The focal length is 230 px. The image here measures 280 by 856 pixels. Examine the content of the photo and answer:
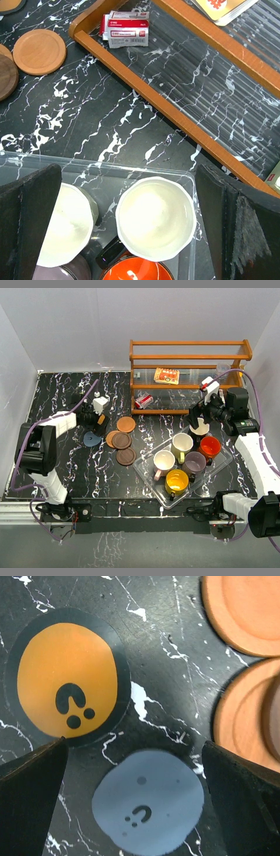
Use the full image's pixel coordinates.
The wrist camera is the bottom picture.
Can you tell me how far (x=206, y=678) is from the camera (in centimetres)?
15.4

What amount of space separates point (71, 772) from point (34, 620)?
0.104 metres

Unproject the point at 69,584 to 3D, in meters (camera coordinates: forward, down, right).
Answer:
(0.136, -0.079, -0.042)

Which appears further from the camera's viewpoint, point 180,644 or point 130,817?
point 130,817

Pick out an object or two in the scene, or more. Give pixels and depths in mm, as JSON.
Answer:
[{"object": "orange black-rimmed coaster", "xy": [65, 684], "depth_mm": 149}, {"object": "blue-grey coaster", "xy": [148, 808], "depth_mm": 173}, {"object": "orange-brown coaster", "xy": [243, 722], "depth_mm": 155}]

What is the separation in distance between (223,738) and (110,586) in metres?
0.121

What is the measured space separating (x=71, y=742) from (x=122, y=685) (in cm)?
5.3

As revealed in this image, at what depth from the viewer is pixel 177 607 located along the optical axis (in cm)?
14.3

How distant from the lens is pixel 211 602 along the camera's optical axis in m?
0.136

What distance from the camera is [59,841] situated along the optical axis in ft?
0.579

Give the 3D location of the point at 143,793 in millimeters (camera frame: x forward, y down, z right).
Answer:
(169, 58, 2)

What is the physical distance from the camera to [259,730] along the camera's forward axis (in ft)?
0.513

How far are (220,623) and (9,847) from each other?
0.507 ft

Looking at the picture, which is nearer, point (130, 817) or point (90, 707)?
point (90, 707)

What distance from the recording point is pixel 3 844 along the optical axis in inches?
3.12

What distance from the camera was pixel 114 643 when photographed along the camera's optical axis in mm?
145

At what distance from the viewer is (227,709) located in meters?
0.151
